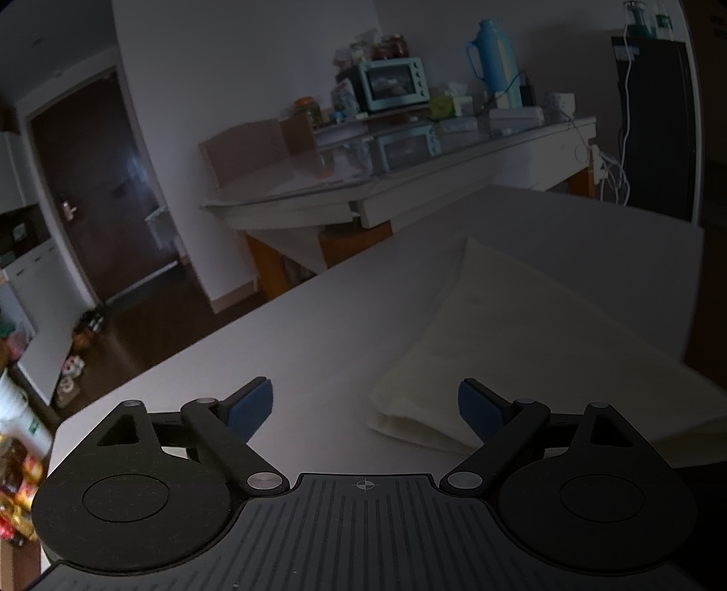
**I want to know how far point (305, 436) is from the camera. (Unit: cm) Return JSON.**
{"result_cm": 21}

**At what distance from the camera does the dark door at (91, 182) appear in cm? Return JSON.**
{"result_cm": 220}

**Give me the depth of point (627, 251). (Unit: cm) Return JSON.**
{"result_cm": 29}

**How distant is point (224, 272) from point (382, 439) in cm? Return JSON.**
{"result_cm": 183}

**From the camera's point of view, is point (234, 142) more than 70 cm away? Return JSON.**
{"result": true}

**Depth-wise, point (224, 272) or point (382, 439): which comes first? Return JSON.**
{"result": "point (382, 439)"}

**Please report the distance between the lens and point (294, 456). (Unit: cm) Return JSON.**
{"result_cm": 20}

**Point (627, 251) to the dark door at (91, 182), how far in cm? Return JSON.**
{"result_cm": 351}

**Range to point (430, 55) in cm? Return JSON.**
{"result_cm": 156}

